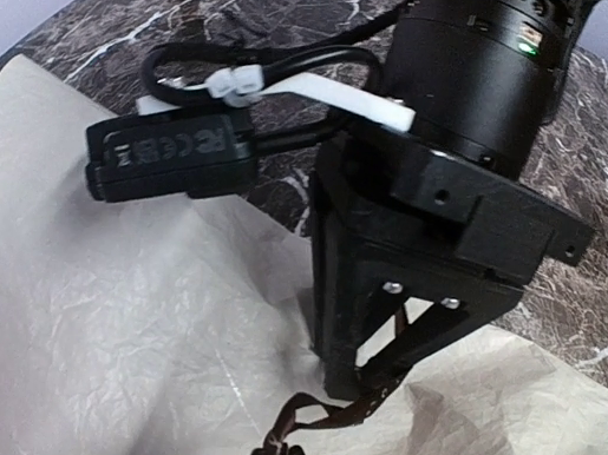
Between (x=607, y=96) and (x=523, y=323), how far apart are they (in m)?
0.333

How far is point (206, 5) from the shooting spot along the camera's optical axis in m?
0.364

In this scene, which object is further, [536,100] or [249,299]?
[249,299]

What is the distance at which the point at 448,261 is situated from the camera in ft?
0.350

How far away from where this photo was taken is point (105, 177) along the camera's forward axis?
105 mm

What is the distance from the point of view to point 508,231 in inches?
3.41

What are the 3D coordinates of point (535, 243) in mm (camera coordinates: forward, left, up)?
(89, -57, -3)

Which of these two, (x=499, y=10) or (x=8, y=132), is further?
(x=8, y=132)

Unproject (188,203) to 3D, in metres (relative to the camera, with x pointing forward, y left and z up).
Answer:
(0.175, 0.051, 0.011)

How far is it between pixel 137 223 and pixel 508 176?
14.1 centimetres

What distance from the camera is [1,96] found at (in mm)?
158

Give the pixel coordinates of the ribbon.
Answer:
(314,411)

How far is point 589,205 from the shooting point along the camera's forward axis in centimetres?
25.6

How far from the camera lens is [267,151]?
0.380 ft

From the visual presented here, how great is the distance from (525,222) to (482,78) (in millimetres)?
40

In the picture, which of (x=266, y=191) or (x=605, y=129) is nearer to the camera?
(x=266, y=191)

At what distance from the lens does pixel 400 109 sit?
0.328 feet

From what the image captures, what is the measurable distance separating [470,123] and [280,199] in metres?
0.146
